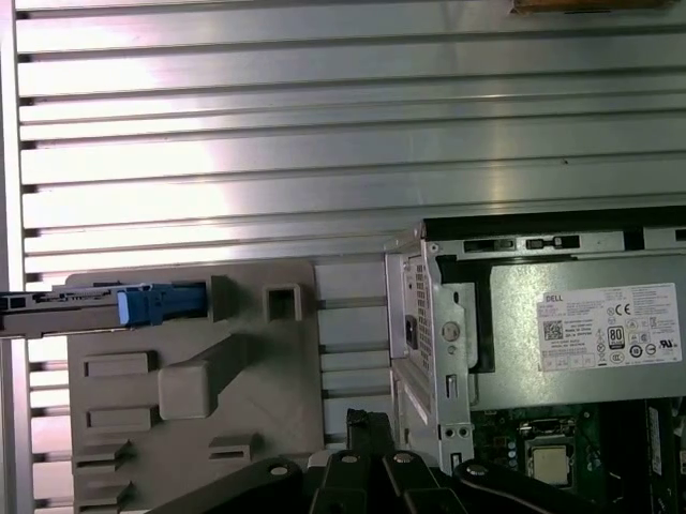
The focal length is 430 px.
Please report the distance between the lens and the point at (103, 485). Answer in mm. Roughly 360 millimeters from the viewpoint.
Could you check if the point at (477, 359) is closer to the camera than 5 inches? no
